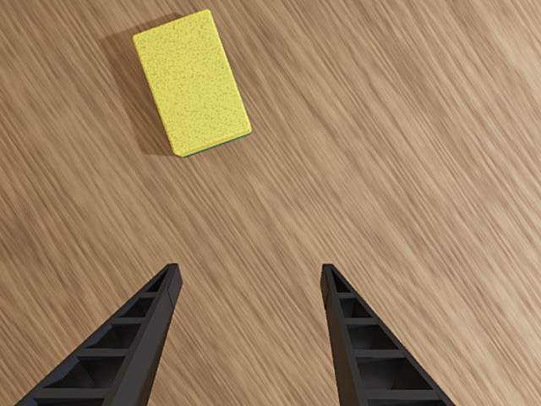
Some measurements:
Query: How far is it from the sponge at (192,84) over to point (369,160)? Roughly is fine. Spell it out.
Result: one hundred seventy-six millimetres
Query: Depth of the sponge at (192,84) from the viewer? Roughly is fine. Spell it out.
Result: two hundred forty-nine millimetres
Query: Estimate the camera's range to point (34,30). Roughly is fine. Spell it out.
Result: two hundred seventy-one millimetres
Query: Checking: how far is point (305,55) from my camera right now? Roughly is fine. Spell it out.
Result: two hundred seventy-two millimetres
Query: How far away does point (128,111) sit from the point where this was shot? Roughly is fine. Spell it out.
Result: two hundred seventy-three millimetres
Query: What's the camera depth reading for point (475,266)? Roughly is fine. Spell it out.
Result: two hundred seventy-seven millimetres
